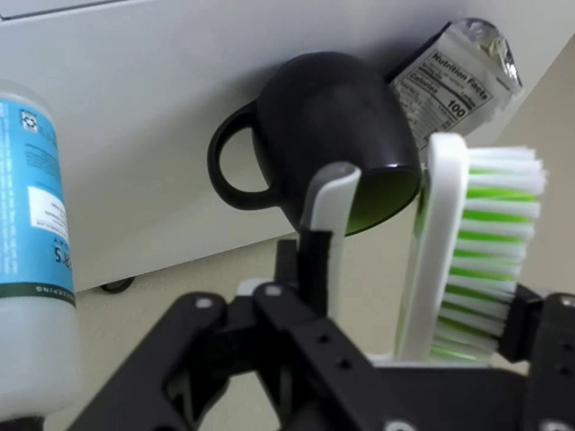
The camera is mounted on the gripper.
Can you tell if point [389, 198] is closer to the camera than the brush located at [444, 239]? no
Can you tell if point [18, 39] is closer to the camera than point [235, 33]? yes
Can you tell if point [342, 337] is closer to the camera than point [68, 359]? yes
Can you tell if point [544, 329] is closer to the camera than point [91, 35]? yes
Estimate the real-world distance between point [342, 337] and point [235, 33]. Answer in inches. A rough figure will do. roughly 9 inches
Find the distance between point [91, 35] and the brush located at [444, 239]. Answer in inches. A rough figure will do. roughly 8 inches
